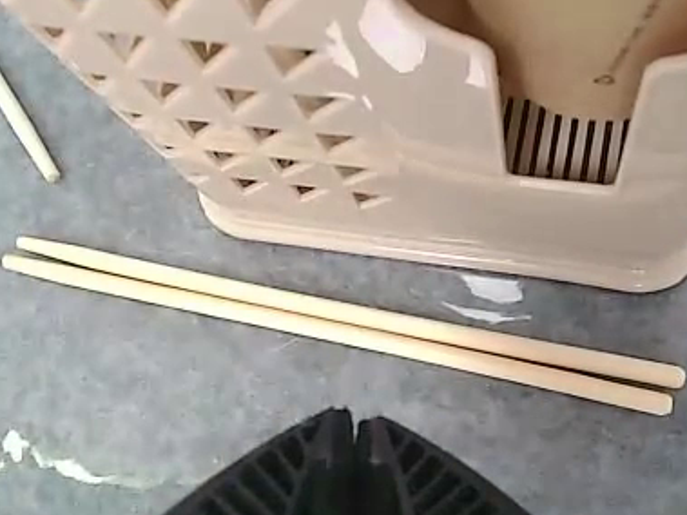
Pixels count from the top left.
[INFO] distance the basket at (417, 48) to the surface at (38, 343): 16 cm
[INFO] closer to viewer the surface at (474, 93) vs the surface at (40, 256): The surface at (474, 93)
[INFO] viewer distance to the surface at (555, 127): 16 cm
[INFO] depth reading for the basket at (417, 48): 13 cm
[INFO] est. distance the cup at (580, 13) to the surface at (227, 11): 5 cm
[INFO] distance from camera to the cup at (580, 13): 12 cm
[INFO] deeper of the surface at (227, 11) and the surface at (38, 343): The surface at (38, 343)
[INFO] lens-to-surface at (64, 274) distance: 25 cm
